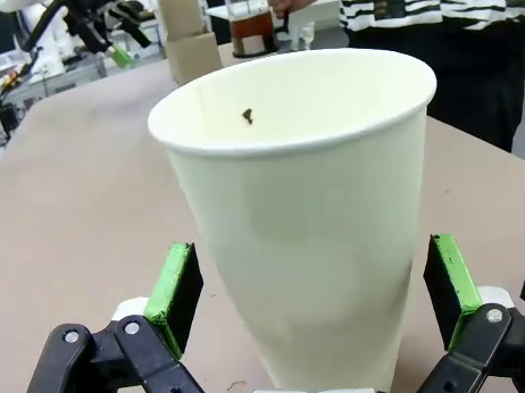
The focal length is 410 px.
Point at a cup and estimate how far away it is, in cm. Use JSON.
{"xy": [294, 150], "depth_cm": 9.3}
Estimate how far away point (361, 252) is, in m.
0.112
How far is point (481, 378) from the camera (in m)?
0.070
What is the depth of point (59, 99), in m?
0.907
